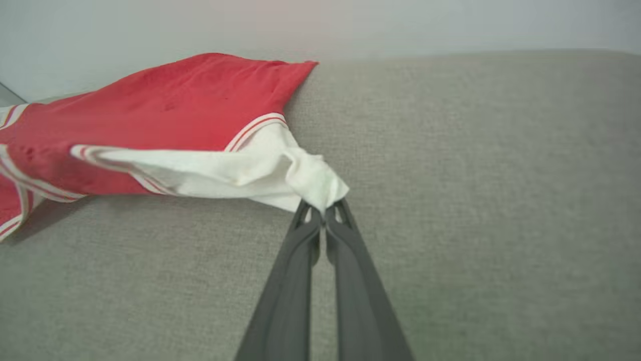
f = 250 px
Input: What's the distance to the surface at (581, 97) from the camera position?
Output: ~203 millimeters
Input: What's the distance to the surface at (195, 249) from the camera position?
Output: ~166 millimeters
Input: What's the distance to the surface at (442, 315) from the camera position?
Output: ~126 millimeters
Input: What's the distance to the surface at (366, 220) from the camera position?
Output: ~160 millimeters
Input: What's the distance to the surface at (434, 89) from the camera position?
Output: ~229 millimeters
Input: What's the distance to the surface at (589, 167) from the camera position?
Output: ~162 millimeters
